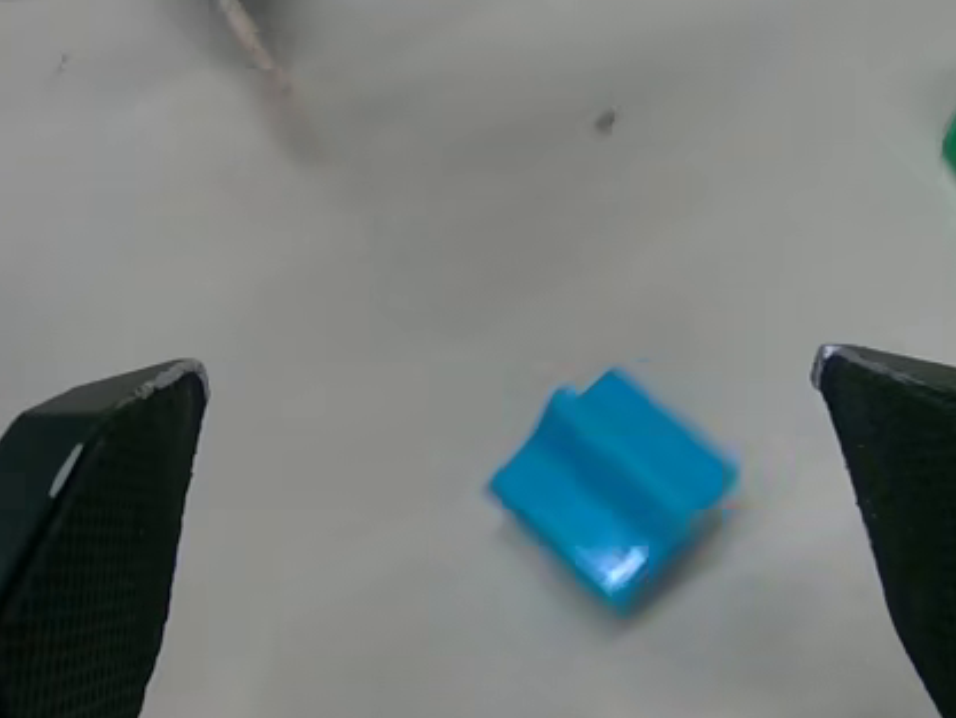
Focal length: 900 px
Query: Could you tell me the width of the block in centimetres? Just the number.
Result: 3.2
